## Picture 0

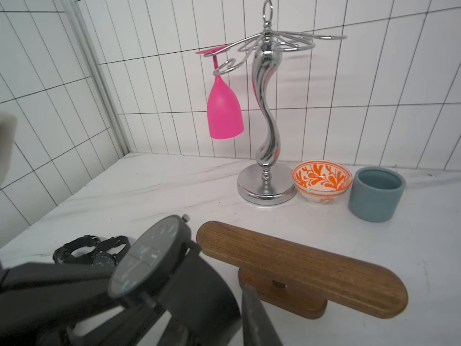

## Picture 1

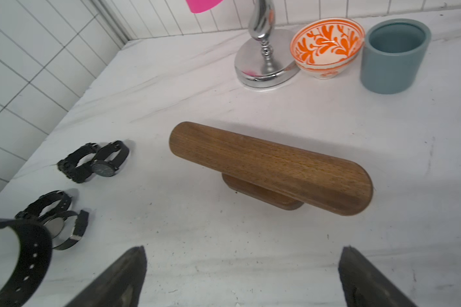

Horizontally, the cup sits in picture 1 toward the right.
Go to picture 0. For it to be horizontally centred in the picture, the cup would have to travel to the left.
